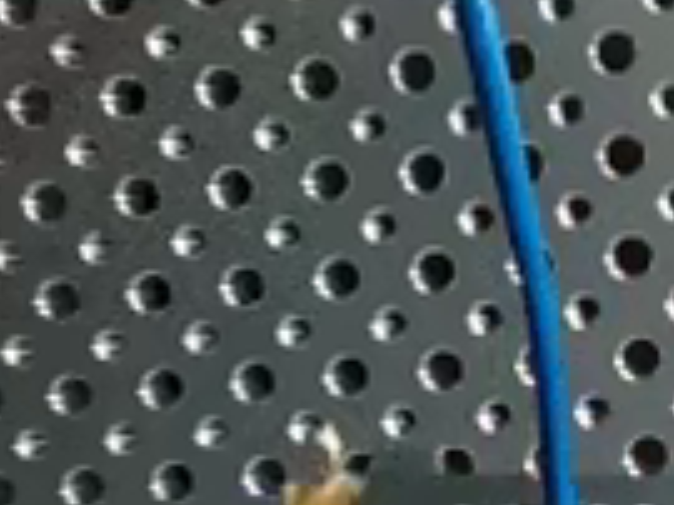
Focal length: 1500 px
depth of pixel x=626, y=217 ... 28.9 cm
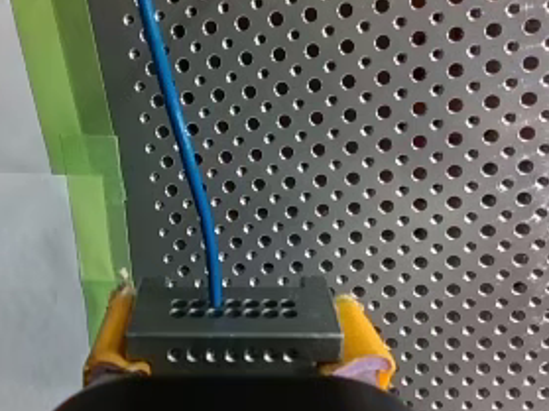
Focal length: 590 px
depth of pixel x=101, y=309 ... 43.4 cm
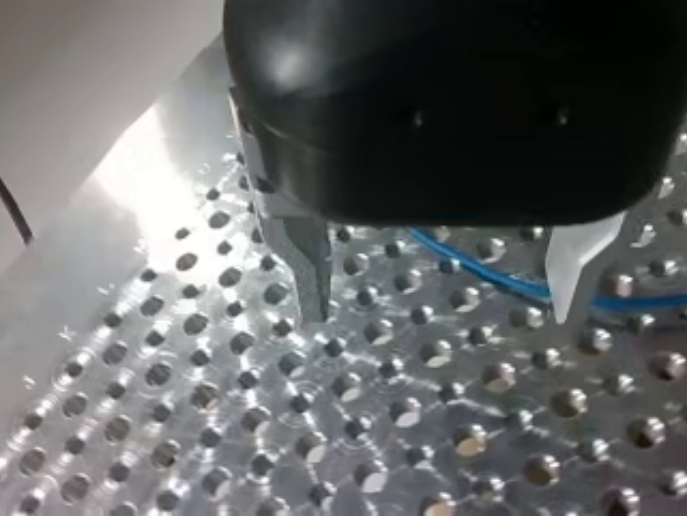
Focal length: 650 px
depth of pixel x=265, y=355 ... 20.8 cm
